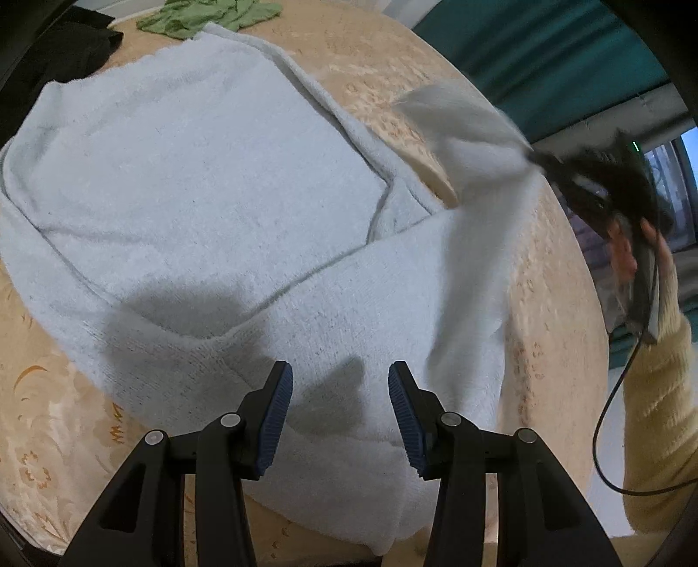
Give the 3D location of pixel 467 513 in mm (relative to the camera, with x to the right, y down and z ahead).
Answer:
(22, 40, 48)

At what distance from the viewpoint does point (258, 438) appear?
72 mm

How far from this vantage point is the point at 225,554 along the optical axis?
0.039 metres

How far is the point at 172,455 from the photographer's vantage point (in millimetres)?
64

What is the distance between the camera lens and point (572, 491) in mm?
48

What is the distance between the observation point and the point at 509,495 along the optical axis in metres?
0.056

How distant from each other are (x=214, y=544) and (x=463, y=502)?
4.6 cm

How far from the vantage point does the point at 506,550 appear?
43mm

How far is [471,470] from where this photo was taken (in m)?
0.058

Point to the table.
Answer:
(536,261)

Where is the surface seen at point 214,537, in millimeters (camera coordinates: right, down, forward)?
(-24, 42, 42)

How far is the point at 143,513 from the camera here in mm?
44

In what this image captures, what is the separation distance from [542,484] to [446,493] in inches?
0.97

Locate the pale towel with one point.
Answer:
(196,174)
